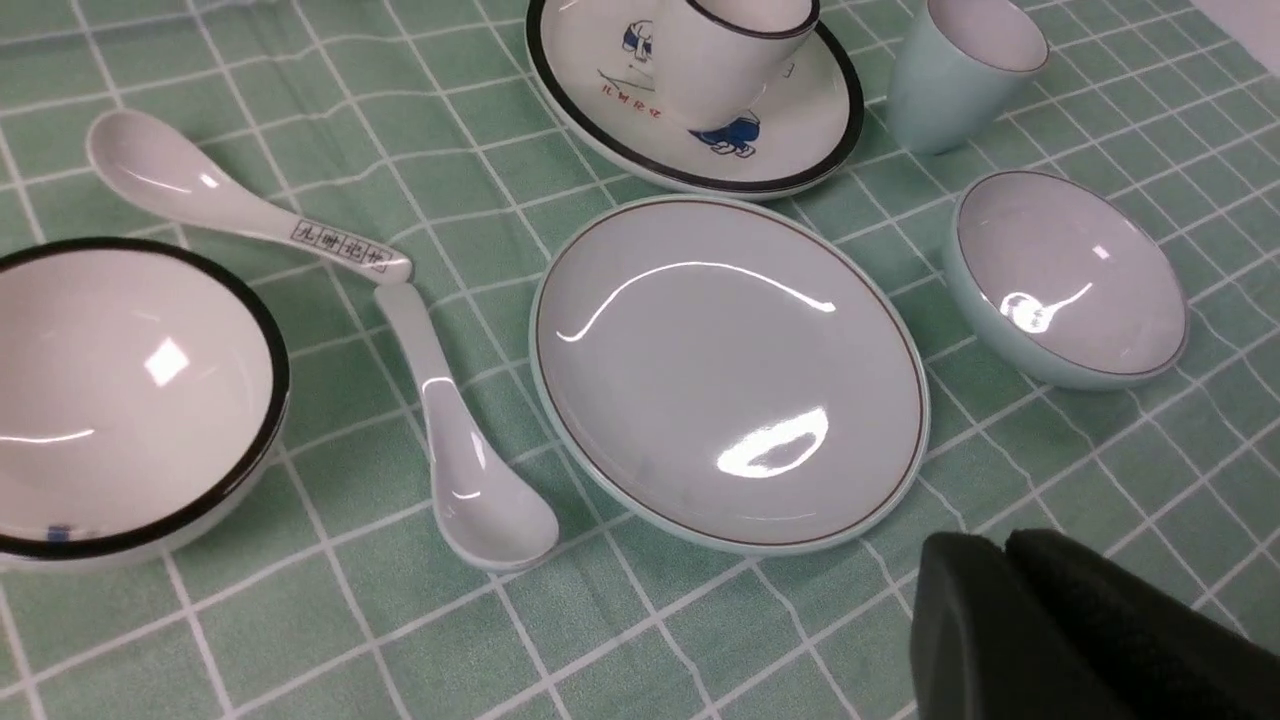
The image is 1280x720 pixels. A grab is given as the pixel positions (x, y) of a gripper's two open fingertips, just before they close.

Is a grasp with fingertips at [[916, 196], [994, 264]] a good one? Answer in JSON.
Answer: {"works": true}

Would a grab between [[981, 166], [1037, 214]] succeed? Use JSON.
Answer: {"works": false, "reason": "finger_hits_object"}

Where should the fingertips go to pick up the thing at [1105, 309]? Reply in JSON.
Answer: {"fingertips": [[929, 203], [987, 255]]}

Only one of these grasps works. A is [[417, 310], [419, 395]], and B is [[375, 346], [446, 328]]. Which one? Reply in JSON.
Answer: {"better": "B", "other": "too_narrow"}

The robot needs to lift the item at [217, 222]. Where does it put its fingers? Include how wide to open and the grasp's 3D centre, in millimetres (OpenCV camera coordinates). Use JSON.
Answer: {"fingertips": [[354, 368], [452, 285]], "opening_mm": 59, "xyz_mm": [-100, -19, 381]}

